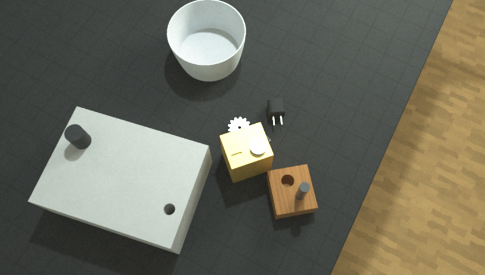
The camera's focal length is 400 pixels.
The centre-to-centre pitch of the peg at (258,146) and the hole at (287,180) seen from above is 60 mm.
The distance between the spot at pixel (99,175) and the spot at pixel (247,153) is 213 mm.
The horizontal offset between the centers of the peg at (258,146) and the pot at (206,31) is 223 mm.
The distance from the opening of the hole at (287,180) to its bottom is 19 mm.
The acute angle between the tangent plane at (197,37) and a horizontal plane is 0 deg.
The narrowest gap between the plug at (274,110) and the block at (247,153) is 32 mm.
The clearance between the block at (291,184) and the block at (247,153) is 8 mm.
